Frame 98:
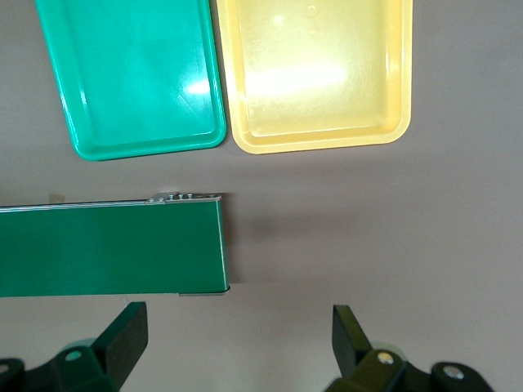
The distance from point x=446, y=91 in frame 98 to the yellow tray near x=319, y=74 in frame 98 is 19.5 cm.
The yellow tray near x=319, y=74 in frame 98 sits 47.8 cm from the camera.
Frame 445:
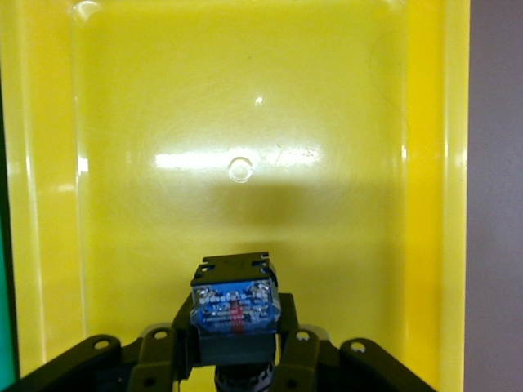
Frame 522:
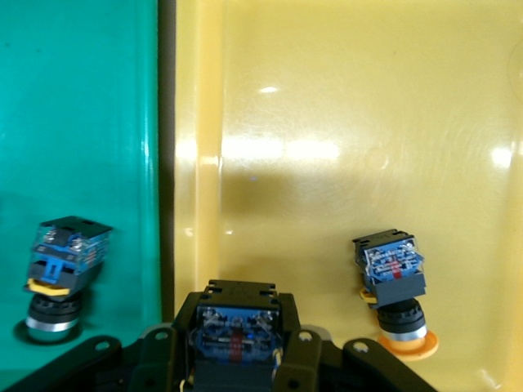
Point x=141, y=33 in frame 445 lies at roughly 20.4 cm from the camera.
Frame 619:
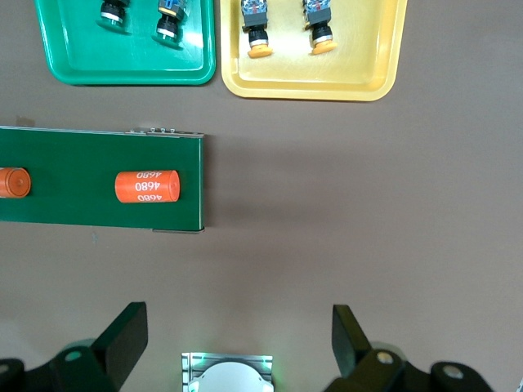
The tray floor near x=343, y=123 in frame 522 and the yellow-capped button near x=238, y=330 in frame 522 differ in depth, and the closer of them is the yellow-capped button.
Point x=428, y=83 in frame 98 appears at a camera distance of 47.3 cm.
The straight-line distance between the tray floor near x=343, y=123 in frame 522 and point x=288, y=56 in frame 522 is 5.9 cm.
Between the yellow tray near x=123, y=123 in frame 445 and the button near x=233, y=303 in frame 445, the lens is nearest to the button.
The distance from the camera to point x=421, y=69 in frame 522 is 21.5 cm.
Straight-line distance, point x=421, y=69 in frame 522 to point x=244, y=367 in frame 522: 21.3 cm.
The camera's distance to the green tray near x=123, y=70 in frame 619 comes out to 49.6 cm.
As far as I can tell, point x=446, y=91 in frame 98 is 47.4 cm from the camera.
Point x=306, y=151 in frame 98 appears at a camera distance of 50.9 cm.
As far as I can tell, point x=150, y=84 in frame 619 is 50.5 cm from the camera.
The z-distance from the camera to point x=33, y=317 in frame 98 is 62.3 cm.
